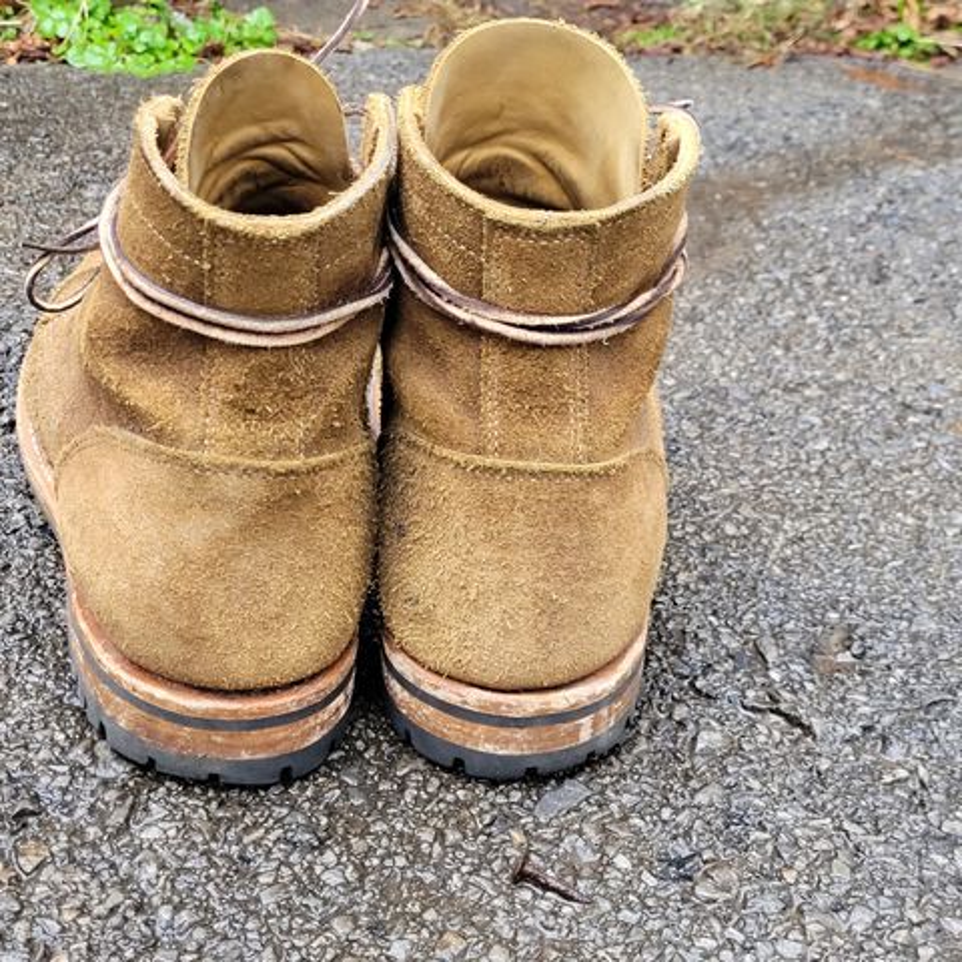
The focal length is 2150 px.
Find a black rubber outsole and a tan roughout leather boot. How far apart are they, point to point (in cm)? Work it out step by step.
Black rubber outsole: at (209, 764), depth ~ 59.2 cm
Tan roughout leather boot: at (524, 399), depth ~ 58.5 cm
Gap in the image plane ~ 13.2 cm
Depth gap = 59.2 - 58.5 = 0.7 cm
Total distance = sqrt(gap in the image plane**2 + depth gap**2) = sqrt(13.2**2 + 0.7**2) = 13.2 cm
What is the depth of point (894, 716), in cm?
66.3
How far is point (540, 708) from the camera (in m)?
0.594
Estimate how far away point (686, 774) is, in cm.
63.0
